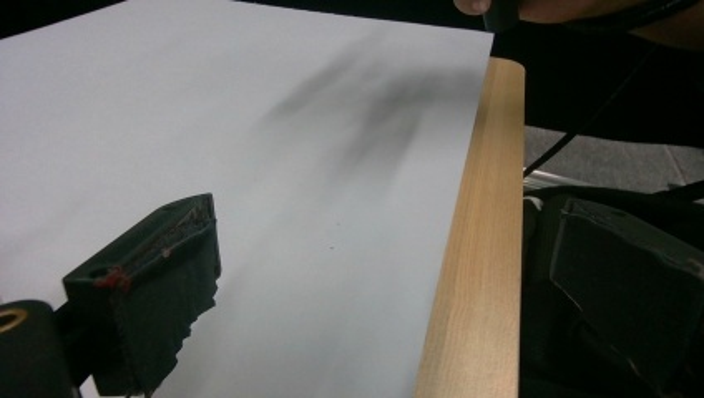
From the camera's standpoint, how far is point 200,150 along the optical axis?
24.9 centimetres

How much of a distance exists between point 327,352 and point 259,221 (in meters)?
0.084

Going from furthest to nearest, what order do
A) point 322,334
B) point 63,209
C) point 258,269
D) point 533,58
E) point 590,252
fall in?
point 533,58
point 63,209
point 258,269
point 322,334
point 590,252

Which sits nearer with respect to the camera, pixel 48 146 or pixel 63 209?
pixel 63 209

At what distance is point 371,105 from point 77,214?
21.7cm

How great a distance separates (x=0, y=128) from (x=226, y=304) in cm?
24.5

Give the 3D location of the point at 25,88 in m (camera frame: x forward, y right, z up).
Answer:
(0.309, -0.282, 0.096)

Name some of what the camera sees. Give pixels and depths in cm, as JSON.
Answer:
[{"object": "white sheet", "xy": [249, 150], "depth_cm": 25.1}]

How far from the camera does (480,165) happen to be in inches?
10.94

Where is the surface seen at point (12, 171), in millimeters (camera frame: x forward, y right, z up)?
(226, -215, 18)

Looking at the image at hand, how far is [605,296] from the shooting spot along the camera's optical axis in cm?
7.7

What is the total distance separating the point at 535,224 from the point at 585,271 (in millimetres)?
209

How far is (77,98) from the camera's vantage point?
0.980ft

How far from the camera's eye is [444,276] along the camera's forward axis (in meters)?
0.200

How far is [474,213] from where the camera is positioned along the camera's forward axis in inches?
9.40

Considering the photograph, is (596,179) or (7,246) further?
(596,179)

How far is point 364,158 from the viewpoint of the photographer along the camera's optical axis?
0.247m

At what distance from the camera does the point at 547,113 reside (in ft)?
3.712
